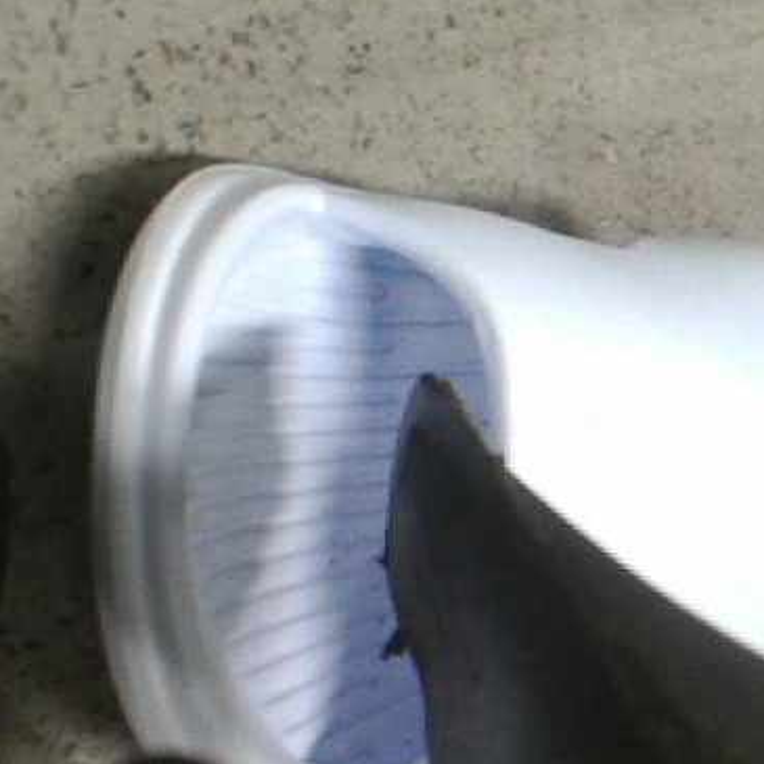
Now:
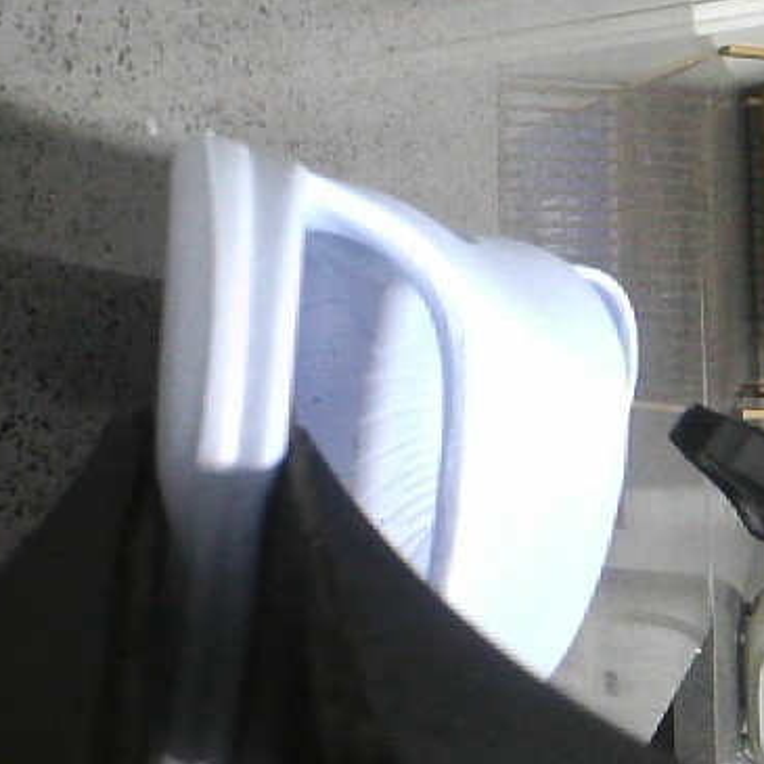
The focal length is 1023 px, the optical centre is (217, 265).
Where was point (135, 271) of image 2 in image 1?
hidden
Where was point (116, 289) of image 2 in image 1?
hidden
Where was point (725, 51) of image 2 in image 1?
out of view
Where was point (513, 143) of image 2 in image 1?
out of view
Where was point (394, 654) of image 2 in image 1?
on the gripper
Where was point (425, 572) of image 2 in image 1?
out of view
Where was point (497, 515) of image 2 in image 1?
out of view
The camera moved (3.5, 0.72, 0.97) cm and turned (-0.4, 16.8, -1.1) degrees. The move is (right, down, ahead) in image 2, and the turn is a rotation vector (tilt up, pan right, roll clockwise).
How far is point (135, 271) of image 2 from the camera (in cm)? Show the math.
Same point in image 1: hidden, so can't triangulate
Depth ≈ 24.0 cm
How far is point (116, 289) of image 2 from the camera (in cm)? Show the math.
Same point in image 1: hidden, so can't triangulate
Depth ≈ 23.3 cm
